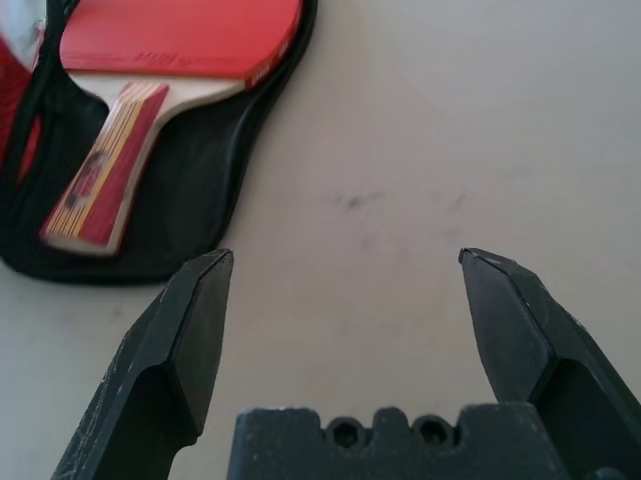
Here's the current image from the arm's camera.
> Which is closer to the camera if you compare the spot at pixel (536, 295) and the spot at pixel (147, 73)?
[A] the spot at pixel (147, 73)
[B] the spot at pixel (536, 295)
B
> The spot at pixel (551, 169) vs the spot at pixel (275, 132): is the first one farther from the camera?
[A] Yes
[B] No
B
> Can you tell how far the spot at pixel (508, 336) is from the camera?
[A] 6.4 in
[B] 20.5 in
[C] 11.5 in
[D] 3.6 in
D
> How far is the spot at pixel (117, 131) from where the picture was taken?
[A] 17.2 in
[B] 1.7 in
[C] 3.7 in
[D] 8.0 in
D
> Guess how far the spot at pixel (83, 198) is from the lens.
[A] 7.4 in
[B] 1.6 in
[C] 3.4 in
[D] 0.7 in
A
